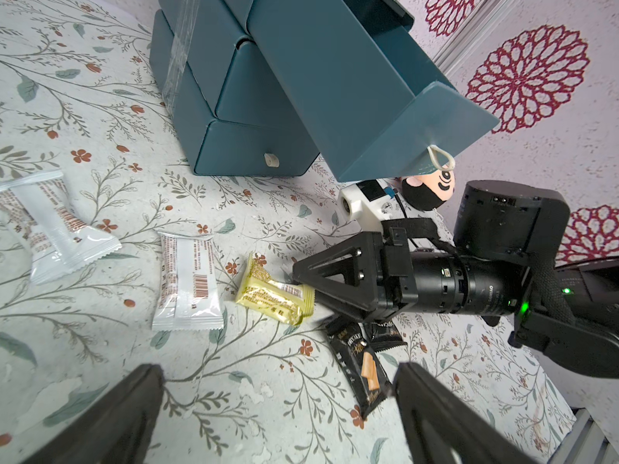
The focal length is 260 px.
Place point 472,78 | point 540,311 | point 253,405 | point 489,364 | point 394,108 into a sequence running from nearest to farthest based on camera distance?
point 394,108 < point 253,405 < point 540,311 < point 489,364 < point 472,78

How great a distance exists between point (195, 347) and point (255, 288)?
0.066 m

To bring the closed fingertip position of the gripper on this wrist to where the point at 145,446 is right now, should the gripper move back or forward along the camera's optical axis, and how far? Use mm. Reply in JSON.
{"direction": "back", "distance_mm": 20}

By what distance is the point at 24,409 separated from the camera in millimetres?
127

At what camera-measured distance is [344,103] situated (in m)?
0.153

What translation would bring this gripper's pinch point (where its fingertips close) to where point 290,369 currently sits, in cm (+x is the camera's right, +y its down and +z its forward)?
(-0.9, 6.4, 13.4)

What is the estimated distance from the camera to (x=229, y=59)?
0.689 ft

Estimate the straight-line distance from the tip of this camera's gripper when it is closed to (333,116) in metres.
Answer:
0.134

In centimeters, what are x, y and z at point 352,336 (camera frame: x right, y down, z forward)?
(4.1, 9.9, 26.6)

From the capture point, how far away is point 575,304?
0.214m

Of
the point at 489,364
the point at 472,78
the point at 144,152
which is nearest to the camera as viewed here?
the point at 144,152

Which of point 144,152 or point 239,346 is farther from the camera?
point 144,152

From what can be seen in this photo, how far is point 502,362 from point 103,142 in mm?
637

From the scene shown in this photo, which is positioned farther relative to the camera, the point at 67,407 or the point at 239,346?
the point at 239,346

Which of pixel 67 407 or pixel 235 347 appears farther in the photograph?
pixel 235 347

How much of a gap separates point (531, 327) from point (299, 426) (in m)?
0.198

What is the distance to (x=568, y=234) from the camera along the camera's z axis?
21.93 inches

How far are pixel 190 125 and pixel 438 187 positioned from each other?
492 mm

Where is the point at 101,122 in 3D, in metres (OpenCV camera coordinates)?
(-0.223, -0.109, 0.256)

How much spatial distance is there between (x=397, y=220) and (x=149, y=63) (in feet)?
1.261

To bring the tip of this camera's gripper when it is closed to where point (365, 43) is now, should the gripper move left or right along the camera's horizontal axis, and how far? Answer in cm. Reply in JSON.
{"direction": "right", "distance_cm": 3.8}

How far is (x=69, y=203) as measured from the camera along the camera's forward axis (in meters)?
0.188

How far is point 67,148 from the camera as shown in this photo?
0.717 ft

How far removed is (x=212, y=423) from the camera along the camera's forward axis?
0.175m

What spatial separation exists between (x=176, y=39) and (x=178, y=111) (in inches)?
2.75

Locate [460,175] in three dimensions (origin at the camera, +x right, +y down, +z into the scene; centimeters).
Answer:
(38.1, -13.5, 70.3)

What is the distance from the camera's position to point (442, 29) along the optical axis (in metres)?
0.677
